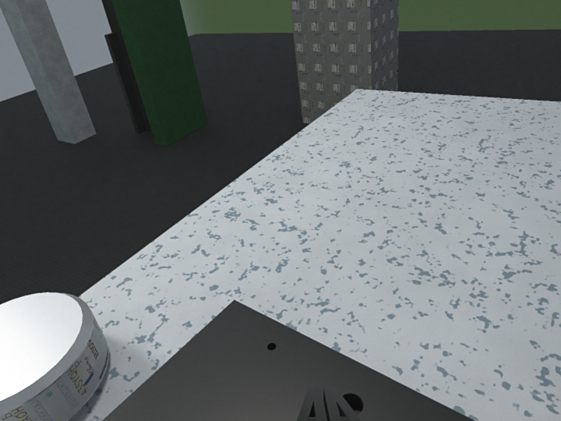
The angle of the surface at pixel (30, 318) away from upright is 90 deg.
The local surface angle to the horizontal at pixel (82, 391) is 90 deg.
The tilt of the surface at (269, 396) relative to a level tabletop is 0 deg.
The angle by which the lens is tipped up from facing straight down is 58 deg.
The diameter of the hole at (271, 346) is 5 mm.
